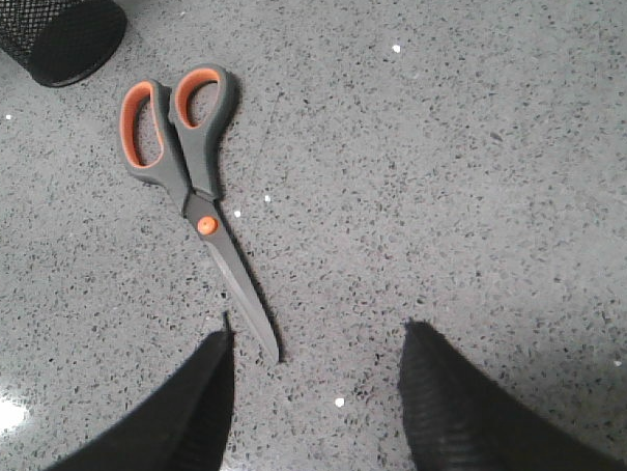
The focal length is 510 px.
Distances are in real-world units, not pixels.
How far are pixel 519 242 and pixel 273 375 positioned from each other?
12.3 cm

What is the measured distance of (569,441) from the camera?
2.72 inches

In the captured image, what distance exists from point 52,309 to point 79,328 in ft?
0.078

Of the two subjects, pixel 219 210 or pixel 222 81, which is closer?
pixel 219 210

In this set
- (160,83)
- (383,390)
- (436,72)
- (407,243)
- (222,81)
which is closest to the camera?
(383,390)

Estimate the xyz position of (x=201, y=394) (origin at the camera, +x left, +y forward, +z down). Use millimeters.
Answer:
(19, 86, 27)

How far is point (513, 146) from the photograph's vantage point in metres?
0.237

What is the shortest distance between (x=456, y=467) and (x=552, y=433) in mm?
16

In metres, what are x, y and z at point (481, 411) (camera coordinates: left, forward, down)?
(-0.025, 0.077, 0.026)

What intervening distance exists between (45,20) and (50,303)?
19.1 centimetres

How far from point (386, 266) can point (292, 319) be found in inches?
1.96

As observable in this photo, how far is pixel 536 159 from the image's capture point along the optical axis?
0.231 metres

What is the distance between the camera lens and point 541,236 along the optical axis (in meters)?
0.216

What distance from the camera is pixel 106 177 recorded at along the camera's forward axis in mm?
312

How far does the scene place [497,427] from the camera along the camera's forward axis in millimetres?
73

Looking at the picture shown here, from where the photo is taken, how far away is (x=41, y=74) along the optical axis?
0.362 m

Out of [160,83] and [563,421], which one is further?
[160,83]

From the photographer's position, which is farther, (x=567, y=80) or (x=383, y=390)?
(x=567, y=80)

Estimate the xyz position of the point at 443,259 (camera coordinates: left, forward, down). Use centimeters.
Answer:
(-5.8, 22.5, 1.1)

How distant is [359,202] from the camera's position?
250 millimetres

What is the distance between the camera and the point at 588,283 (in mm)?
203

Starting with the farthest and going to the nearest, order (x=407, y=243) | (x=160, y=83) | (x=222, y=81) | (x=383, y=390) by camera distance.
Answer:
(x=160, y=83), (x=222, y=81), (x=407, y=243), (x=383, y=390)

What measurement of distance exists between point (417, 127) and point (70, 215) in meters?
0.209
